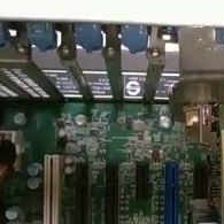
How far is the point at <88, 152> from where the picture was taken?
Maybe 319 mm.
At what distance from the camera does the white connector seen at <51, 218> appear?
Depth: 303 mm.
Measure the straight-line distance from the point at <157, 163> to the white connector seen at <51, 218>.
Straight line: 82 mm.
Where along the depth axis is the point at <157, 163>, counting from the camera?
It's roughly 316 mm from the lens.
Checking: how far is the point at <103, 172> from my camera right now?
Approximately 316 mm.
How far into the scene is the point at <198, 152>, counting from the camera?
About 316 mm from the camera.
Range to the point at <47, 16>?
That's 174 mm.
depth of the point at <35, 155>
The point at <35, 155> sits about 320 mm away.
